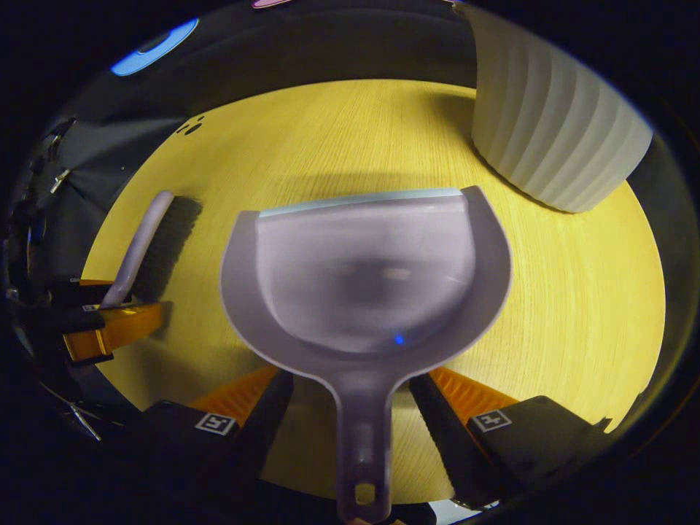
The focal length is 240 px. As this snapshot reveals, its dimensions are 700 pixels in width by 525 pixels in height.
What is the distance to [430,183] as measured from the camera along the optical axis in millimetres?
185

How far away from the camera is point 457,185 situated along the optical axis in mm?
181

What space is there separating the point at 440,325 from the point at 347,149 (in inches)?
7.98

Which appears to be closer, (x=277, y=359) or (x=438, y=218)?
(x=277, y=359)

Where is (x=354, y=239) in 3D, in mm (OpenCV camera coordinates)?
(3, -18, 159)

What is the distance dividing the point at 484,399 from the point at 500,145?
0.208 meters

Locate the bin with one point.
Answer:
(549, 138)

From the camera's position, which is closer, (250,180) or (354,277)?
(354,277)

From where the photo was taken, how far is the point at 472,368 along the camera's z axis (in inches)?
4.94

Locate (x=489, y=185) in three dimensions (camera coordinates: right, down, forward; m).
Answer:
(0.129, -0.082, 0.177)

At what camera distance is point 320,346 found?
140 millimetres

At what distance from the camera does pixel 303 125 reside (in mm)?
248

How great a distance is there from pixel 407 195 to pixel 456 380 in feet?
0.452

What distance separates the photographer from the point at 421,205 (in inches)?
6.15

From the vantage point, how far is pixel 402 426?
116 millimetres

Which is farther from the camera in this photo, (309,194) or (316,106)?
(316,106)

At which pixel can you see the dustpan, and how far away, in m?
(365, 273), 0.153 m

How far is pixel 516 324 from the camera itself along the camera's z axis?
0.129m

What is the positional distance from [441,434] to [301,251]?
150mm
